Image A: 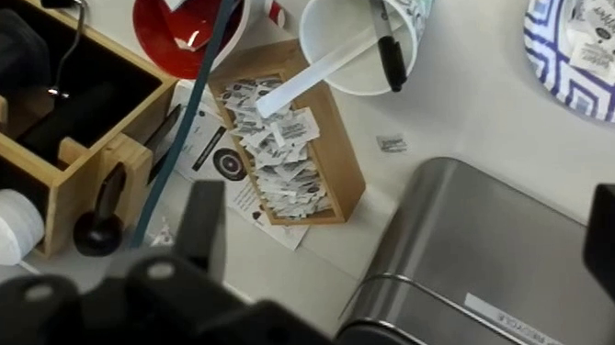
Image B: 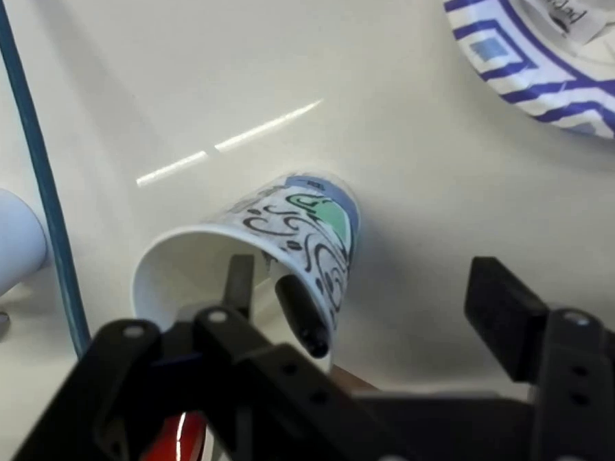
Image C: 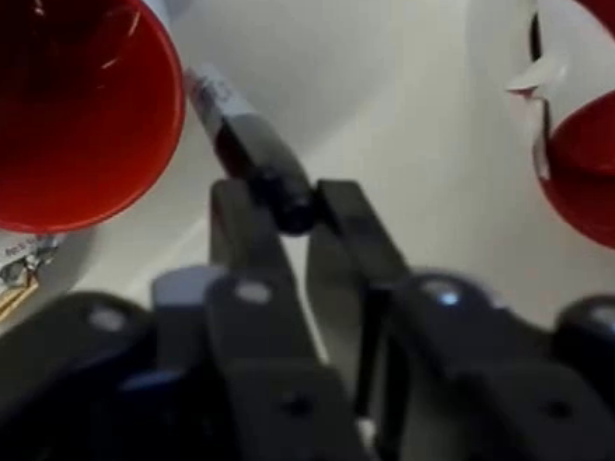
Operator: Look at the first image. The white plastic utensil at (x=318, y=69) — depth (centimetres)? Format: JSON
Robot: {"result_cm": 48.6}
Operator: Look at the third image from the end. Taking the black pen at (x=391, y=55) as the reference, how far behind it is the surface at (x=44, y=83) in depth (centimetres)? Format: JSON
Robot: {"result_cm": 29.1}
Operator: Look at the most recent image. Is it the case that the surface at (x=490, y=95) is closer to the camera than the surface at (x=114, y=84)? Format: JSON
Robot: {"result": false}
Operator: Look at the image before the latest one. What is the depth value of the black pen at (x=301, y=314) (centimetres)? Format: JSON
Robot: {"result_cm": 17.5}
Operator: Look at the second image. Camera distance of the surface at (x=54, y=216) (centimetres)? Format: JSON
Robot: {"result_cm": 25.1}
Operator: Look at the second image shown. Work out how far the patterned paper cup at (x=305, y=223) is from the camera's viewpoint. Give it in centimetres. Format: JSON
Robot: {"result_cm": 20.6}
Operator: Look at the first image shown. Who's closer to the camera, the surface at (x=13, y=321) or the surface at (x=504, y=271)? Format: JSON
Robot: {"result": "surface at (x=13, y=321)"}
